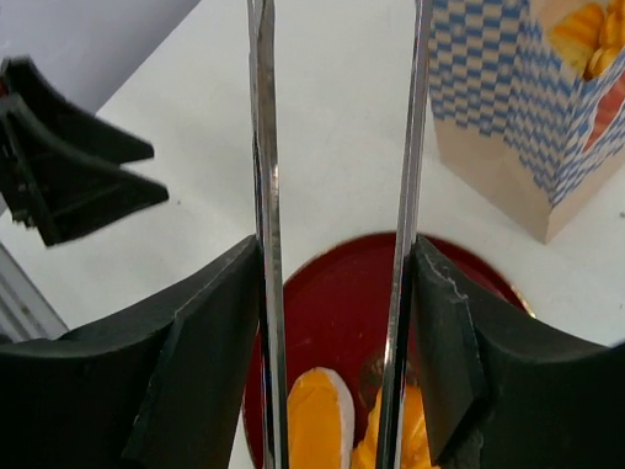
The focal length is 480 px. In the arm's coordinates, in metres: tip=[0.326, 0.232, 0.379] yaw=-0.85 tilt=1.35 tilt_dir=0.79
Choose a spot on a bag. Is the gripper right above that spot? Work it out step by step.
Bag: at (535, 136)
Spot straight below the gripper: (450, 372)
Error right in the image ≈ 0.091 m
Error up in the image ≈ 0.153 m
Image right, in the arm's axes = (cos(yaw), sin(yaw)) = (cos(-0.85), sin(-0.85)) = (0.660, -0.751)
Image up, in the arm's axes = (-sin(yaw), cos(yaw)) = (0.751, 0.660)
Move = error right · image right + error up · image up = 0.091 · (0.660, -0.751) + 0.153 · (0.751, 0.660) = (0.175, 0.033) m
Target = tip + move = (0.326, 0.232) + (0.175, 0.033) = (0.501, 0.265) m
Length of the move = √(0.175² + 0.033²) = 0.178 m
Lined up (within 0.02 m)? 0.178 ≥ 0.02, so no
